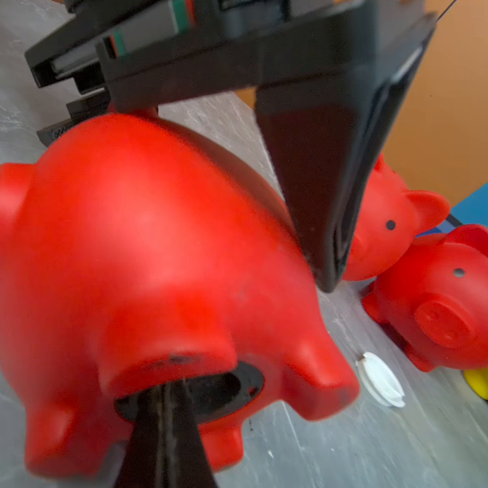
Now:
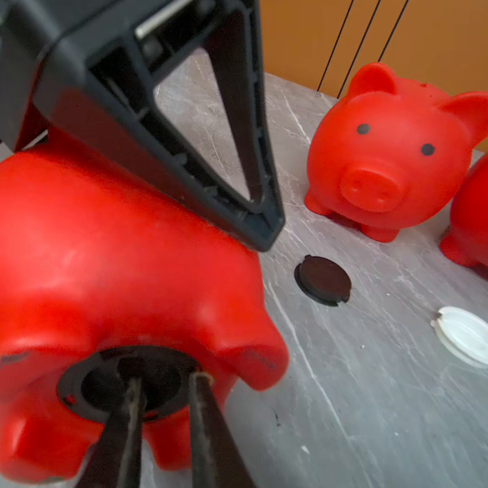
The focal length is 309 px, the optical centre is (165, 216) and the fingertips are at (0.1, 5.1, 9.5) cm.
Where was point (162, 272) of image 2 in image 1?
[285, 297]
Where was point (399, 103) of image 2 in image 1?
[380, 180]
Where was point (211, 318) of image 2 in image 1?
[309, 351]
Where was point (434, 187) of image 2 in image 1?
[384, 256]
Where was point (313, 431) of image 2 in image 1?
[277, 439]
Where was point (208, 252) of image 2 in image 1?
[305, 286]
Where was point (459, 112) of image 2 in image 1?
[417, 203]
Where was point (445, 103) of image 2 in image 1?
[410, 193]
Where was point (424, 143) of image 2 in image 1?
[389, 219]
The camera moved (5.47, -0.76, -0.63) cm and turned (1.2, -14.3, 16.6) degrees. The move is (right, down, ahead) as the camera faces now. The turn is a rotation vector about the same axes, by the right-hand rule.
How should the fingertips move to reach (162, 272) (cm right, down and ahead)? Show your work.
Same point in image 1: (285, 297)
Lens distortion: small
Without the rotation = (285, 297) rotated by (-1.2, 14.3, -16.6) degrees = (409, 261)
Parallax in x = 409 - 162 = 247 px
Pixels from centre = 409 - 165 = 244 px
Depth = (focal length * move right - pixels from centre * move ahead) / parallax = (309 * 5.47 - 244 * (-0.63)) / 247 = (1690.23 - (-153.72)) / 247 = 1843.95 / 247 = 7.5 cm
Right of the camera ≈ -0.1 cm
Down from the camera ≈ 1.2 cm
From the fingertips = (right, down, depth) - fingertips = (-0.1, 1.2, 7.5) - (0.1, 5.1, 9.5) = (-0.2, -3.9, -2.0) cm
Between the fingers? no
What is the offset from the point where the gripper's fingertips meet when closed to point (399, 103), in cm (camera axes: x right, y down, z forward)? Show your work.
Same point in image 1: (380, 180)
Lens distortion: small
Without the rotation = (380, 180) rotated by (-1.2, 14.3, -16.6) degrees = (494, 92)
Parallax in x = 494 - 399 = 95 px
Pixels from centre = 494 - 165 = 329 px
Depth = (focal length * move right - pixels from centre * move ahead) / parallax = (309 * 5.47 - 329 * (-0.63)) / 95 = (1690.23 - (-207.27)) / 95 = 1897.5 / 95 = 20.0 cm
Right of the camera ≈ 15.1 cm
Down from the camera ≈ -6.8 cm
From the fingertips = (right, down, depth) - fingertips = (15.1, -6.8, 20.0) - (0.1, 5.1, 9.5) = (15.0, -11.9, 10.5) cm
Between the fingers? no
